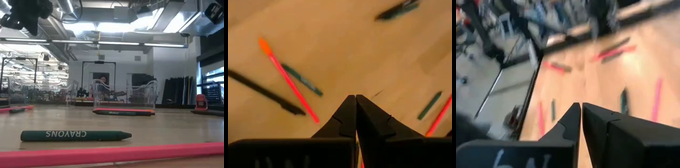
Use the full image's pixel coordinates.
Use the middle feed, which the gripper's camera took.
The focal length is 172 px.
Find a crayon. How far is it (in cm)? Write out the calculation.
Pixel: (430, 105)
Edges: (418, 119), (441, 91)
Apparent size = √((441 - 418)² + (119 - 91)²) = 36 px
Real size ≈ 8.9 cm
Depth = focal length · real size / apparent size = 172 · 8.9 / 36 = 42.5 cm
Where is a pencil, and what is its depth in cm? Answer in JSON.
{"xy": [445, 108], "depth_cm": 42.4}
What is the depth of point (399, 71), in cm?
36.2
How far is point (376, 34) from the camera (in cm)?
33.0
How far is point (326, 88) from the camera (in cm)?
31.3
